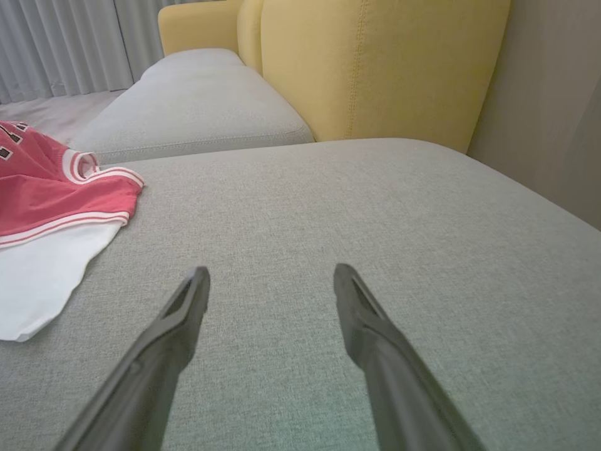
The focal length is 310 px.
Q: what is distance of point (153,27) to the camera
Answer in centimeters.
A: Looks like 312.3 cm.
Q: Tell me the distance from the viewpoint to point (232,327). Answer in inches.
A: It's roughly 7.4 in from the lens.
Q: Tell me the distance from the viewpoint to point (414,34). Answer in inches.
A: The camera is 22.3 in from point (414,34).
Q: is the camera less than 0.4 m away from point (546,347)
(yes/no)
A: Yes.
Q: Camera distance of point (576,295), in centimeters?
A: Depth: 22.9 cm.
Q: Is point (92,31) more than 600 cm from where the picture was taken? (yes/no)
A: No.
